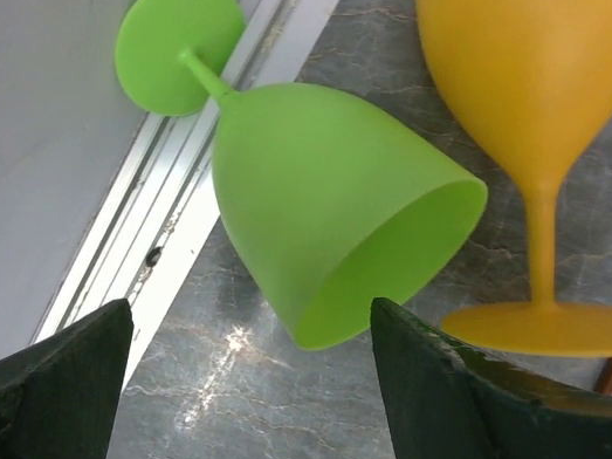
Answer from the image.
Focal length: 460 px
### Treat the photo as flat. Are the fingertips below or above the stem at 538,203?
below

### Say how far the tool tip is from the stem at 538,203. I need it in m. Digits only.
0.115

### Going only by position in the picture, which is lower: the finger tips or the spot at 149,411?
the spot at 149,411

